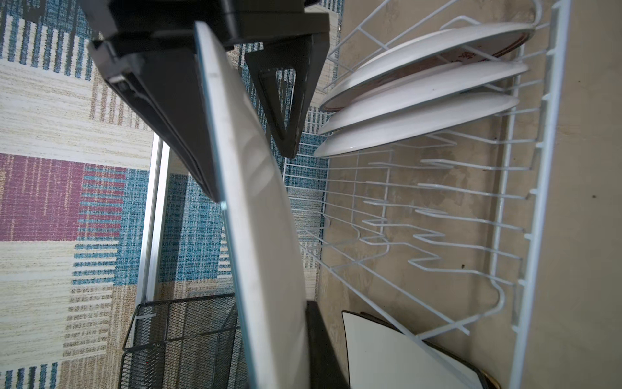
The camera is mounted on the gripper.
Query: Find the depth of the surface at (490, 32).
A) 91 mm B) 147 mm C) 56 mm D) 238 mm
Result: B
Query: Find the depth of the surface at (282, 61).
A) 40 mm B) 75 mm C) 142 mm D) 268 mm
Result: C
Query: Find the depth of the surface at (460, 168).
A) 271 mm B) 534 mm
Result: A
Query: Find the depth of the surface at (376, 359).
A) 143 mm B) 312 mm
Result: B
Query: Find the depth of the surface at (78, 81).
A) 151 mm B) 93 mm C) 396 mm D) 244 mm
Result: C
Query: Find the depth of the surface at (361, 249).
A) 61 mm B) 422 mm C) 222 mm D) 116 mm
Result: B
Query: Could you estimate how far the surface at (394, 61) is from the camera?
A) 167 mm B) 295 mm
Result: A
